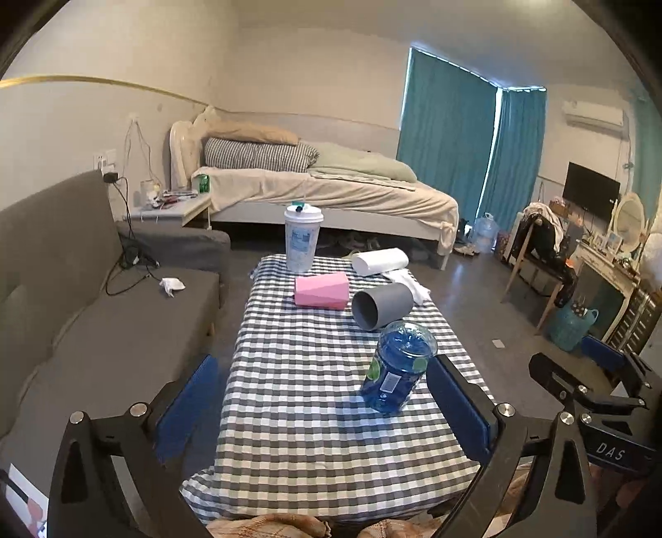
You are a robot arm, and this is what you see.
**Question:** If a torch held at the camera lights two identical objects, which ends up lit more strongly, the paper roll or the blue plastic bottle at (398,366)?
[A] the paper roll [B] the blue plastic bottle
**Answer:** [B]

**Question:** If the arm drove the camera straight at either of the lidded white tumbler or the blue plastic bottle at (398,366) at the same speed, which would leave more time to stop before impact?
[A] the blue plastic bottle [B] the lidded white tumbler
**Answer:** [B]

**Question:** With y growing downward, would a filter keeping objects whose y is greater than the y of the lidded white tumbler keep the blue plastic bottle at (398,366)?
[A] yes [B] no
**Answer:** [A]

